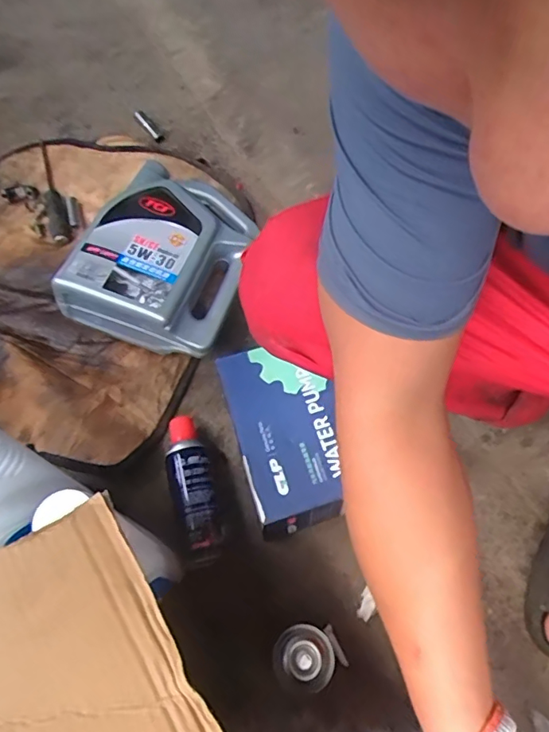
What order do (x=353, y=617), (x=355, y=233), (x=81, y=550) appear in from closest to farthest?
1. (x=355, y=233)
2. (x=81, y=550)
3. (x=353, y=617)

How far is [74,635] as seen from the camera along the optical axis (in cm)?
35.0

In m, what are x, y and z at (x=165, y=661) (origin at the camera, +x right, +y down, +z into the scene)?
(-0.073, 0.199, 0.343)

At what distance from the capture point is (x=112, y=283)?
0.675 meters

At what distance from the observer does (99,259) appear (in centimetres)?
67.7

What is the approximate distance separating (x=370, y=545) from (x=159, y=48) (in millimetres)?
1138

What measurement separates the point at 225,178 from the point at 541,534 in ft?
2.434

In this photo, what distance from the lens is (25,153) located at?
92.8 cm

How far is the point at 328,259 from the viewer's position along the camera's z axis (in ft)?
1.056

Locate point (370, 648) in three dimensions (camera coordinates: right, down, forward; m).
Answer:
(0.115, 0.340, 0.615)

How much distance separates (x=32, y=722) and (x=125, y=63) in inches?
43.17

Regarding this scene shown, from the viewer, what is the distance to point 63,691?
1.095 ft

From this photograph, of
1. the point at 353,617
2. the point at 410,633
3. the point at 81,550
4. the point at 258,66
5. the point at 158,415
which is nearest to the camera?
the point at 410,633

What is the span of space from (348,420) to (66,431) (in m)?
0.482

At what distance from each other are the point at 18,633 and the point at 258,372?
37.2 cm

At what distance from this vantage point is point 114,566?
1.209ft

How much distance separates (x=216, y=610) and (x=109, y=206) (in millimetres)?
572

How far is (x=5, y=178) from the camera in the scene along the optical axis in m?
0.916

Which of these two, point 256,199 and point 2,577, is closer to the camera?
point 2,577

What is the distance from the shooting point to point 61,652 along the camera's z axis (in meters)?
0.344

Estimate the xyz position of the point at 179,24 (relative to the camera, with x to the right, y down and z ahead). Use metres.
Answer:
(-0.209, -0.750, 1.121)

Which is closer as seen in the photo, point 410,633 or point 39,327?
point 410,633

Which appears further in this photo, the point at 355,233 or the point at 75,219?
the point at 75,219
